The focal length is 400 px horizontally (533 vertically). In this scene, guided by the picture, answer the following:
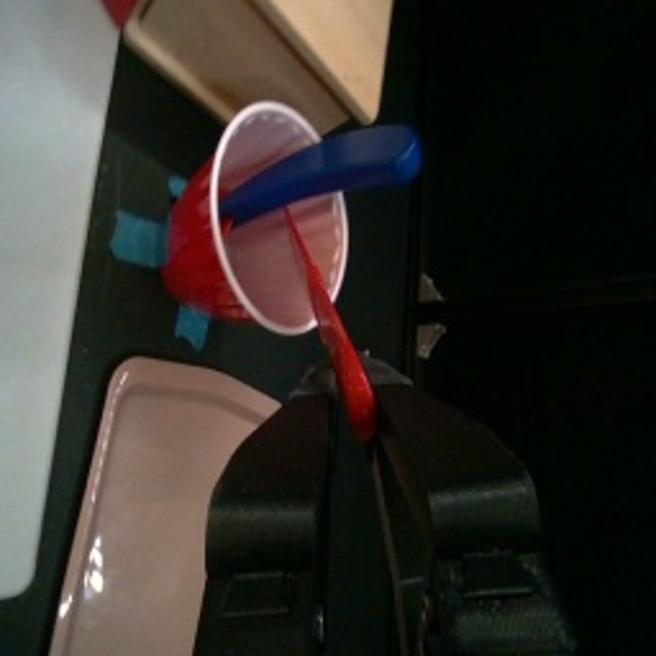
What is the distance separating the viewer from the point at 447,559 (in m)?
0.071

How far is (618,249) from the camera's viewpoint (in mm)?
352

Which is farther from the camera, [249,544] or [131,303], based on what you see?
[131,303]

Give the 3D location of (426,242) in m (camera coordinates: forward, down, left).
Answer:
(0.489, -0.077, -0.118)

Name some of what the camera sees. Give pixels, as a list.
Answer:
- cup (244,219)

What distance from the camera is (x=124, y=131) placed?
0.258m

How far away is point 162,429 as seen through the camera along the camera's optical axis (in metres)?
0.267

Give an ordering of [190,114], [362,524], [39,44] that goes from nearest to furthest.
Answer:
[39,44] → [190,114] → [362,524]

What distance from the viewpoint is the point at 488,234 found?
0.441 m

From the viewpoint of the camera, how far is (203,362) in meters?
0.288

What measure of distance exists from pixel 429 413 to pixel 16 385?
8.80 inches

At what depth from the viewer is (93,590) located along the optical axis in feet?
0.762

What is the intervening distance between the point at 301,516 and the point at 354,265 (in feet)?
1.173

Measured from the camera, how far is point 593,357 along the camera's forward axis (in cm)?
35.4

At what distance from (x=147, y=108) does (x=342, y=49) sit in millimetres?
133

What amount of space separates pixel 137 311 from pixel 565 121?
0.415m

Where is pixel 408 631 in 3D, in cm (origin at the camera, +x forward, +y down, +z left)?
(9.9, 5.7, -2.0)
